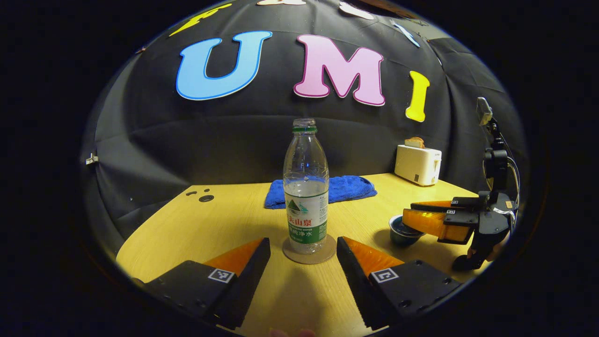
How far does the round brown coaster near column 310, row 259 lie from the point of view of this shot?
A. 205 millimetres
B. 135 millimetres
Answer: A
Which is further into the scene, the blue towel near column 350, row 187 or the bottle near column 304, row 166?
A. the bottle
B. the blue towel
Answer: B
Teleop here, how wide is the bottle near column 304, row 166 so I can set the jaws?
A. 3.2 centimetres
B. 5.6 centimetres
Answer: B
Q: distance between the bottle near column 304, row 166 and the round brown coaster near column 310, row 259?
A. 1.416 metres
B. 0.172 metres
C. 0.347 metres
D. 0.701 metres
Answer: B
